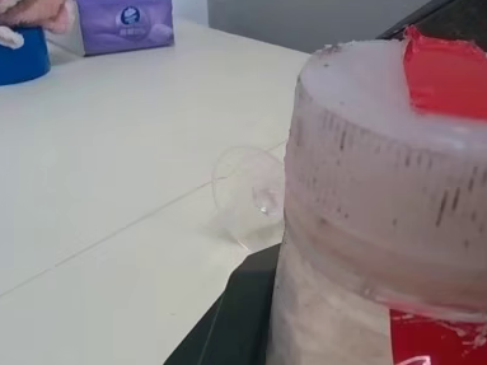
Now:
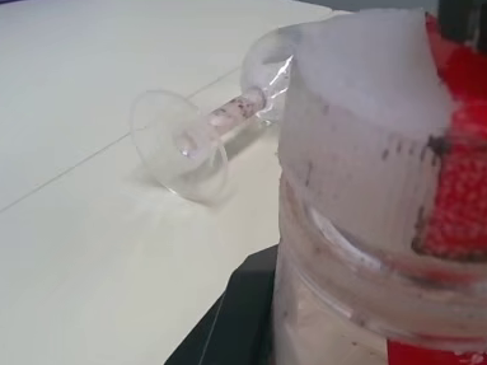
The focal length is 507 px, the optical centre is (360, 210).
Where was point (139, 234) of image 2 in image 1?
[212, 288]
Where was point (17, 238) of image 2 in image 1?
[93, 281]
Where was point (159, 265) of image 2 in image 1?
hidden
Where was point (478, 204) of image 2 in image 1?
moved
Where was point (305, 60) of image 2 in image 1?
moved
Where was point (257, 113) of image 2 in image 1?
hidden
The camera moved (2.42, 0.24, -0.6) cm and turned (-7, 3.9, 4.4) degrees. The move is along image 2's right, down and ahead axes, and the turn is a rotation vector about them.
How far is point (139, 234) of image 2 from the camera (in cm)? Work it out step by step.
In image 1: (212, 288)
Lens distortion: small
Corrected for the turn = (212, 288) rotated by (7, -3.9, -4.4) degrees = (180, 239)
Parallax in x = 180 − 139 = 41 px
Pixels from centre = 180 − 360 = -180 px
Depth = (focal length × move right − pixels from centre × move ahead) ÷ parallax = (507 × 2.42 − (-180) × (-0.6)) ÷ 41 = (1226.94 − 108) ÷ 41 = 1118.94 ÷ 41 = 27.3 cm
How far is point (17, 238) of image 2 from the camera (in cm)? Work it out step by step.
In image 1: (93, 281)
Lens distortion: too large to triangulate
Depth ≈ 25.6 cm
